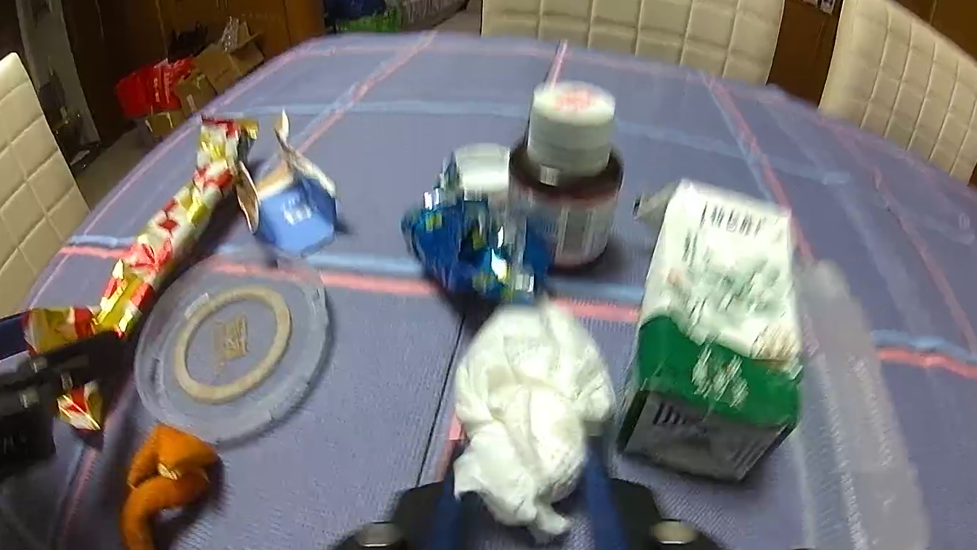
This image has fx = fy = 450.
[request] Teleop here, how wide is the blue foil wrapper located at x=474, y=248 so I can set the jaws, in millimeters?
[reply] 35 mm
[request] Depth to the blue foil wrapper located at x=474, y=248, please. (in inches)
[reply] 5.8 in
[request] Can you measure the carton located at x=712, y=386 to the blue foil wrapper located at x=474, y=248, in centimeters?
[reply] 8.7 cm
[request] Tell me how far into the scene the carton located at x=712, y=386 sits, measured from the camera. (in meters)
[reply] 0.109 m
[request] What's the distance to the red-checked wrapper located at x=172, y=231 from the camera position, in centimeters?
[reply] 16.7 cm
